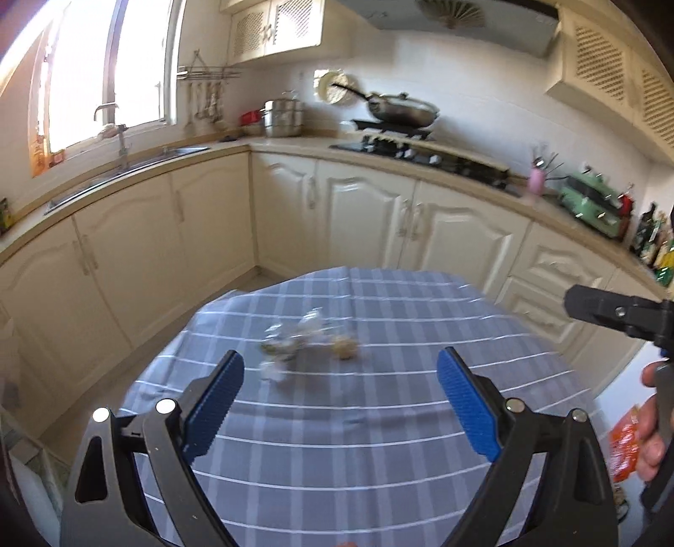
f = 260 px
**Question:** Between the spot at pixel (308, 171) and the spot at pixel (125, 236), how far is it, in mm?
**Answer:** around 782 millimetres

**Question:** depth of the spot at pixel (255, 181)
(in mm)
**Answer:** around 1176 millimetres

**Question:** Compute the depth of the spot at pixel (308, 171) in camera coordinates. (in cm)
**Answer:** around 100.1 centimetres

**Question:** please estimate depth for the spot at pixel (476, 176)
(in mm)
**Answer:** around 817 millimetres

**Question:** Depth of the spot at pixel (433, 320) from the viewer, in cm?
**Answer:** around 31.6 centimetres

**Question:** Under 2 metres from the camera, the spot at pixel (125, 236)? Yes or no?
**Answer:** yes

